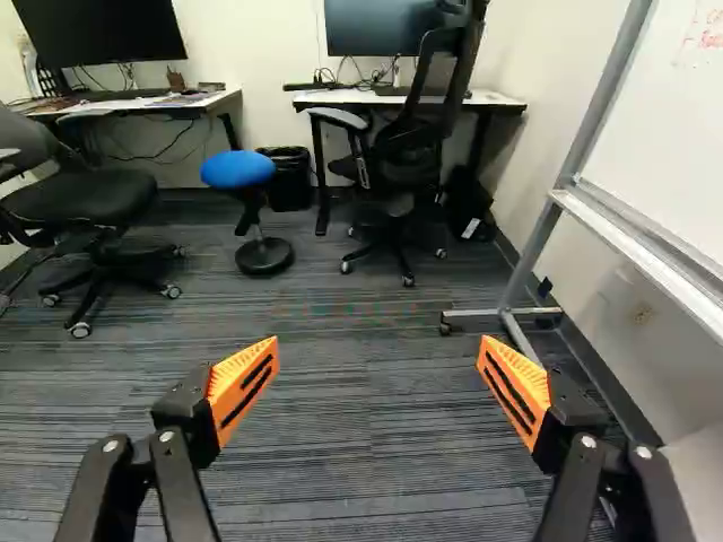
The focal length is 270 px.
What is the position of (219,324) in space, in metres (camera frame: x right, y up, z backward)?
(-0.710, -0.195, -1.273)

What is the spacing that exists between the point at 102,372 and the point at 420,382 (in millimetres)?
1286

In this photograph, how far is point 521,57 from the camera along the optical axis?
1.464 m

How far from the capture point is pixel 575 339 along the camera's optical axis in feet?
3.760

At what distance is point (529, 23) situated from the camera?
1.383 metres

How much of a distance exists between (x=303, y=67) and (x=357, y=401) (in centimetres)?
201.6

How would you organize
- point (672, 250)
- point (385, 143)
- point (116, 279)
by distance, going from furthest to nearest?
point (116, 279), point (385, 143), point (672, 250)

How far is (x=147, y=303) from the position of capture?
1367 mm

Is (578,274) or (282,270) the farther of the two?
(282,270)

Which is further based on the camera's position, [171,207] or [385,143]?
[171,207]

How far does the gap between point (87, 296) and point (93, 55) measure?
136.8cm

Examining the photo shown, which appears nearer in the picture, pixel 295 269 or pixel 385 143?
pixel 385 143

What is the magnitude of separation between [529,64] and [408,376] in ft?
5.600

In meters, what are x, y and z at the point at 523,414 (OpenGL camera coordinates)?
(0.074, -0.064, -0.131)

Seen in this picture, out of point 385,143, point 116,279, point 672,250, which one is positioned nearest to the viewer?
point 672,250

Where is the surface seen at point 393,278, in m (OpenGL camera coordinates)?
(0.131, 0.028, -1.531)

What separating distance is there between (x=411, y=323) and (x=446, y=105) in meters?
0.908

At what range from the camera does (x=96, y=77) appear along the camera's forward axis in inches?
65.48

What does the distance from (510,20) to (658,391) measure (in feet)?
6.619

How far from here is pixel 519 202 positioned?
1538mm

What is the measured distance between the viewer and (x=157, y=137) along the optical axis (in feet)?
6.358

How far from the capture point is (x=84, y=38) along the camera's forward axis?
1387 millimetres

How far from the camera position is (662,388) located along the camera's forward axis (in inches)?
31.57
